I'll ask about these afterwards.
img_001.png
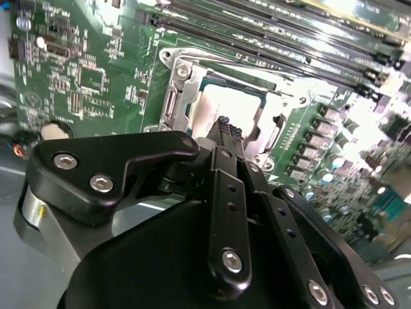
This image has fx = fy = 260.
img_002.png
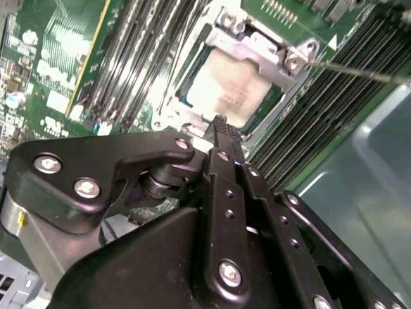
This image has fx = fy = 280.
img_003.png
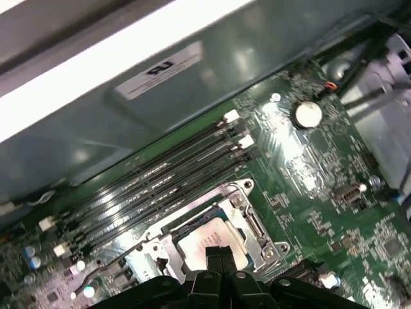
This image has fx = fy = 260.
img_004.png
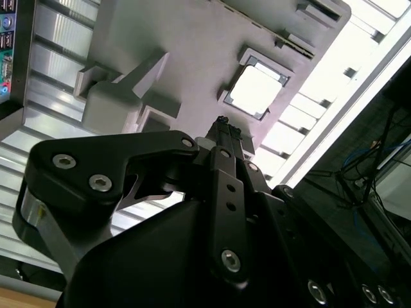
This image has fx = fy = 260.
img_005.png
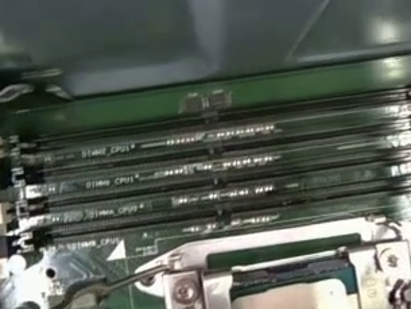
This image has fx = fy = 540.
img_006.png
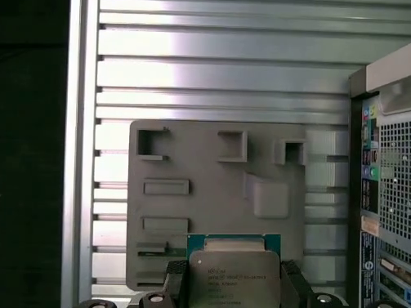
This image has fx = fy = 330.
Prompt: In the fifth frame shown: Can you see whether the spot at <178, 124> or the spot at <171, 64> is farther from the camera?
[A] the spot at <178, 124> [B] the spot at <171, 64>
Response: A

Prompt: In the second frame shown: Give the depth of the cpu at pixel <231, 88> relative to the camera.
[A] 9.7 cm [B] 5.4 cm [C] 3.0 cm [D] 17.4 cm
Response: D

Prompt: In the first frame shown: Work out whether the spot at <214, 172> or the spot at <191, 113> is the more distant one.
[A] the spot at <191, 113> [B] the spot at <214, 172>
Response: A

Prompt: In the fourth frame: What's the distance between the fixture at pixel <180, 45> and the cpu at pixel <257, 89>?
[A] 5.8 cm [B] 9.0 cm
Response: B

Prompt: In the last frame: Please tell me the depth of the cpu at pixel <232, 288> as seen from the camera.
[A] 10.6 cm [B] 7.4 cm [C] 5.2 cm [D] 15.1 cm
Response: D

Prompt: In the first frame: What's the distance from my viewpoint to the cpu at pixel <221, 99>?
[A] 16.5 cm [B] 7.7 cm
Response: A

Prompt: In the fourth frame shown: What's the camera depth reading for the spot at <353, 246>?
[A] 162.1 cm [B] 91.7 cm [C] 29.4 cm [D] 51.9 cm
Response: A

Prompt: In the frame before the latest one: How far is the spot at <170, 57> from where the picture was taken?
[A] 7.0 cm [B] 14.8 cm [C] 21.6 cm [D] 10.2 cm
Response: B

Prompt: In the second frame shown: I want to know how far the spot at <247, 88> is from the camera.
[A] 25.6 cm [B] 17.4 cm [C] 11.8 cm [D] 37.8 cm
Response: B

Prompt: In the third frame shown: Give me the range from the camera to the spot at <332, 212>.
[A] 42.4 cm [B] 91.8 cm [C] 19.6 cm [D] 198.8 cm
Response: C

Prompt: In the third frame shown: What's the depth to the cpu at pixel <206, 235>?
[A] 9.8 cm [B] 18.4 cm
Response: B

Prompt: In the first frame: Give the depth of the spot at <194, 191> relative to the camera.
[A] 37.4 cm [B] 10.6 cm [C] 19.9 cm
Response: B

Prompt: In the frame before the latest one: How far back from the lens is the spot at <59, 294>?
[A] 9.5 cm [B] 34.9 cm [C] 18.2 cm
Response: C

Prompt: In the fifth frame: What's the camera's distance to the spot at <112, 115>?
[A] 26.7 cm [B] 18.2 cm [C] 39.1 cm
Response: B

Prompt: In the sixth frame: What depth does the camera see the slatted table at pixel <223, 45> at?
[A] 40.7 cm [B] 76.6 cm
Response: A

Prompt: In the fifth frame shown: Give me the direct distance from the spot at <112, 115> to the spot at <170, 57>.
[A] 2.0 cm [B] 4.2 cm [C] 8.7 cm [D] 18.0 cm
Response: B

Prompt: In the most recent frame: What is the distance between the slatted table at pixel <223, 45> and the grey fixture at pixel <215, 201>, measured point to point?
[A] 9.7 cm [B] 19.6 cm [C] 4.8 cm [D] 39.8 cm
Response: B

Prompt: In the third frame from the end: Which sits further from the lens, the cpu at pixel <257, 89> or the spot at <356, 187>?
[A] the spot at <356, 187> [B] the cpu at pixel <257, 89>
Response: A

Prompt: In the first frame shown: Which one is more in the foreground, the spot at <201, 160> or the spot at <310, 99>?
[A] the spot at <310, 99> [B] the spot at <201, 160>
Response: B

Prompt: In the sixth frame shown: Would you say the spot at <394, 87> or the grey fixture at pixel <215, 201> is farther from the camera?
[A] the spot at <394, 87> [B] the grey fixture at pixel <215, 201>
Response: B

